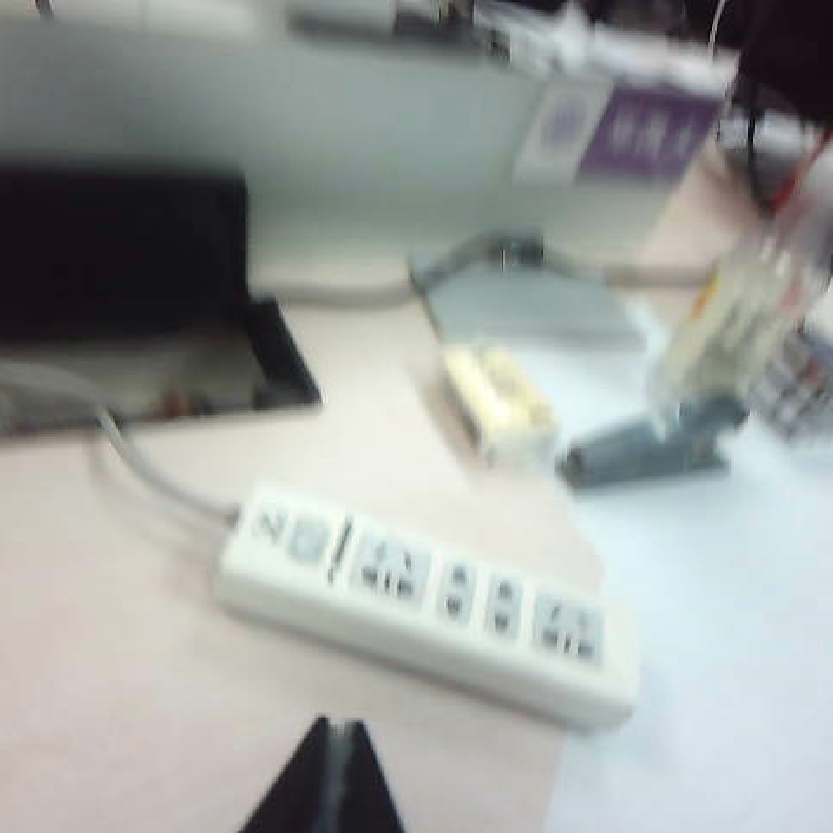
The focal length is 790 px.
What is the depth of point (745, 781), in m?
0.38
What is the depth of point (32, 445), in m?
0.40
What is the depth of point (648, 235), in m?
0.72
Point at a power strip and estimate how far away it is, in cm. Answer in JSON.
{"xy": [318, 568], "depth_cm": 35.0}
